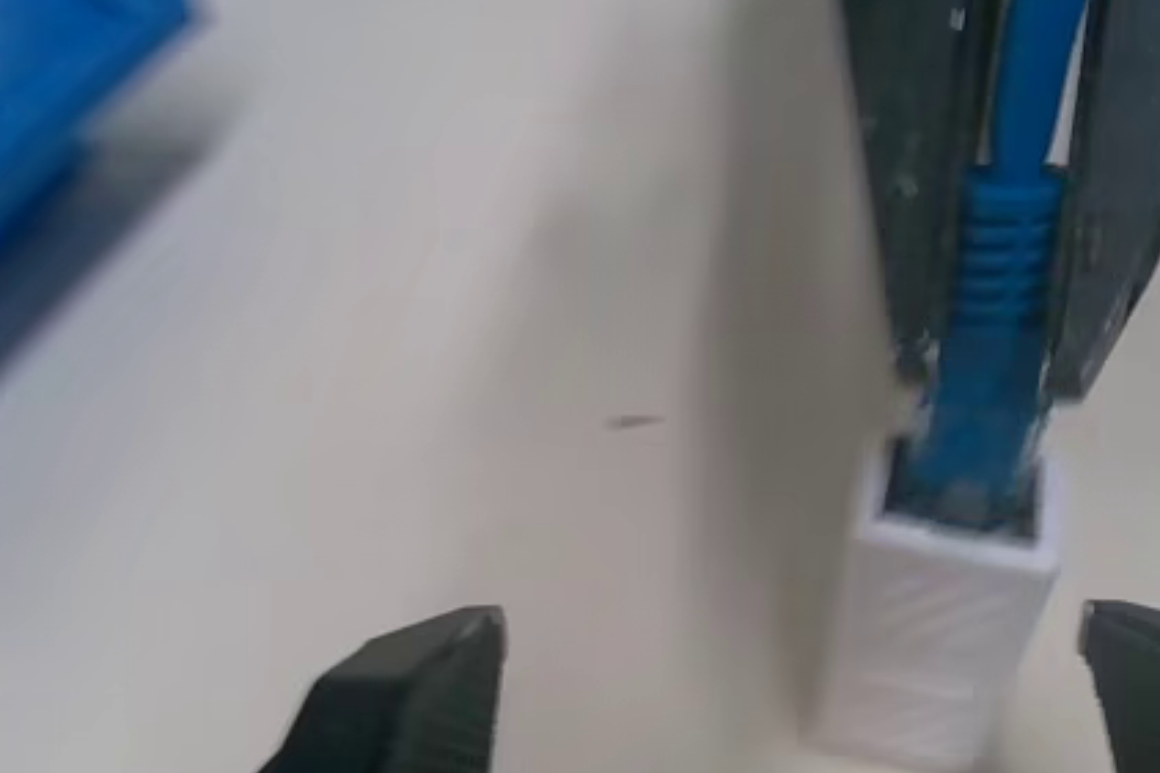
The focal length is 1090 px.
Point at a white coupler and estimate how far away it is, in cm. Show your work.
Location: (944, 617)
Opposite edges: (837, 586), (1033, 630)
Size in pixels = √((1033 − 837)² + (630 − 586)²) = 201 px
Physical size ≈ 2.0 cm
Depth = focal length × physical size ÷ size in pixels = 1090 × 2.0 ÷ 201 = 10.8 cm
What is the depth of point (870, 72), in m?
0.096
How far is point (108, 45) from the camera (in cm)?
15.9
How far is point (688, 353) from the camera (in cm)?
17.2
